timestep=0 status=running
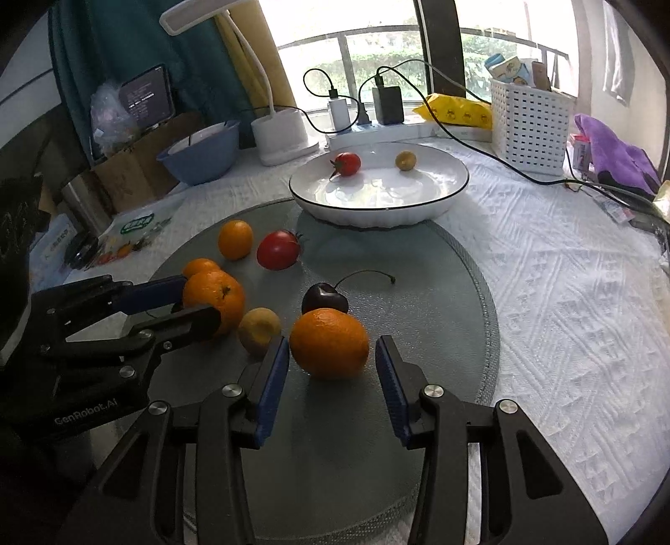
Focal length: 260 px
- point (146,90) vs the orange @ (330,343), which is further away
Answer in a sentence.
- Point (146,90) is further.
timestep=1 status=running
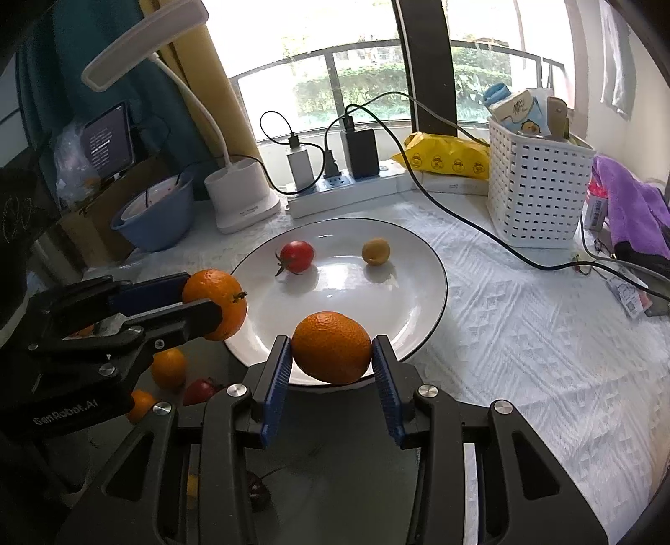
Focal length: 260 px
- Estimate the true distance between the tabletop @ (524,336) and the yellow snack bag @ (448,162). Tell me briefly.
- Straight line: 23.4 cm.
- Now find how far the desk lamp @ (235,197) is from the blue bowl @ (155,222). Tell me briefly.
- Best guess: 12.8 cm.
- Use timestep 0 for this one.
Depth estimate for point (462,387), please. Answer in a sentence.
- The depth is 11.2 cm.
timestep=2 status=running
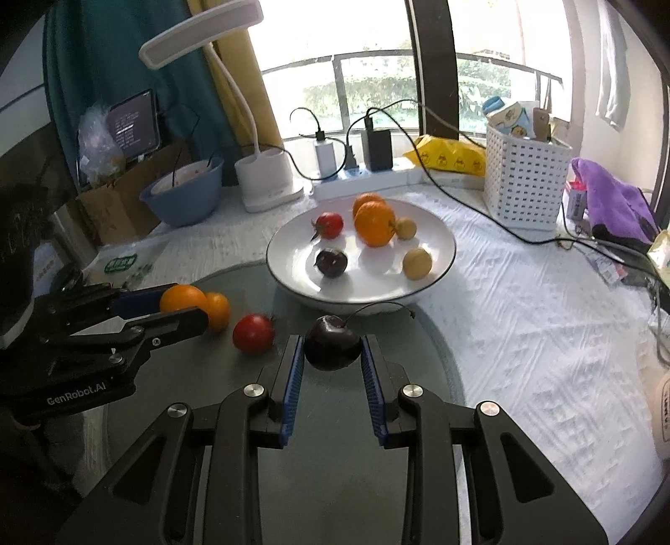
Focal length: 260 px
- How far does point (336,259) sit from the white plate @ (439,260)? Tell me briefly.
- approx 9.1 cm
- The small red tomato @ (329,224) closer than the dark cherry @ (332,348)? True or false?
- false
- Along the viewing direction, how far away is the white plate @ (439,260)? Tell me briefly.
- Looks like 21.2 cm.
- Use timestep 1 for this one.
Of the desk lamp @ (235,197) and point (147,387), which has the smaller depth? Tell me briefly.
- Point (147,387), by the look of it.
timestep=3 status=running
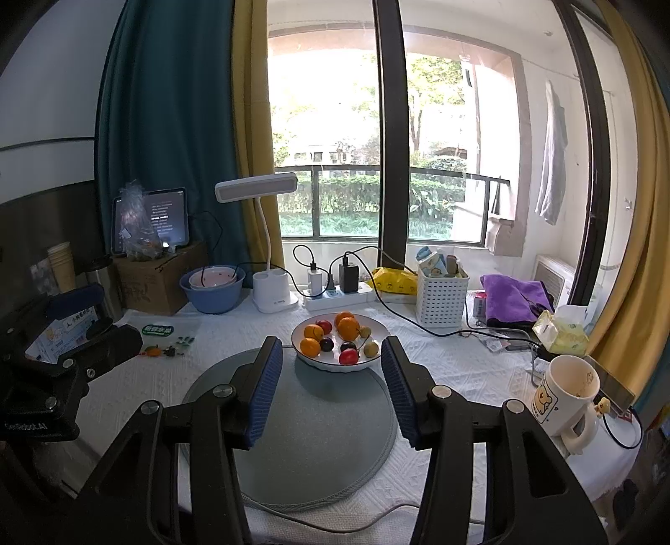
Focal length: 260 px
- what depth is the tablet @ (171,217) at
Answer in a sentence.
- The depth is 62.5 cm.
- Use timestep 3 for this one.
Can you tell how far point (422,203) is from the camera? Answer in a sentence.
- The depth is 209.7 cm.
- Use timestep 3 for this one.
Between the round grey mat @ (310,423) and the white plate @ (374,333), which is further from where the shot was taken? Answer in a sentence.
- The white plate lies farther out.
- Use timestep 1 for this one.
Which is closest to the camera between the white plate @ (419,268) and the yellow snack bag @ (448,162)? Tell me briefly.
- The white plate, I think.
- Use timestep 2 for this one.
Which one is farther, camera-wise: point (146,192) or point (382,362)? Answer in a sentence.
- Point (146,192) is more distant.
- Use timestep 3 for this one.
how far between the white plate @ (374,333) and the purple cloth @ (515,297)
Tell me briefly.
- Roughly 35.0 cm.
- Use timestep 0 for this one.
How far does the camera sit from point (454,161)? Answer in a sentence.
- Point (454,161) sits about 22.9 cm away.
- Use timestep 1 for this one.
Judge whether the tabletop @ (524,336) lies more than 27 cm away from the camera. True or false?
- false
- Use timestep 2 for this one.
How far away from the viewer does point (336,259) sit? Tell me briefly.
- Somewhere near 21.9 cm.
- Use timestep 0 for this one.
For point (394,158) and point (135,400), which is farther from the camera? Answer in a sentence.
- The farther one is point (394,158).
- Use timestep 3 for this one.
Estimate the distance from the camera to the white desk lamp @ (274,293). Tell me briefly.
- Around 62.4 cm.
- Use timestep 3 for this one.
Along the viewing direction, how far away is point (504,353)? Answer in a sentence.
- It's about 39.3 cm away.
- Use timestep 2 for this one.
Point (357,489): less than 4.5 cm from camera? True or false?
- false
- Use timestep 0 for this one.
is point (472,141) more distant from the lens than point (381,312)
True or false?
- true
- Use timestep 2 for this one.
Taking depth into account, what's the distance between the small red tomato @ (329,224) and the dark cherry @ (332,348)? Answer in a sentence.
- That's roughly 18.3 cm.
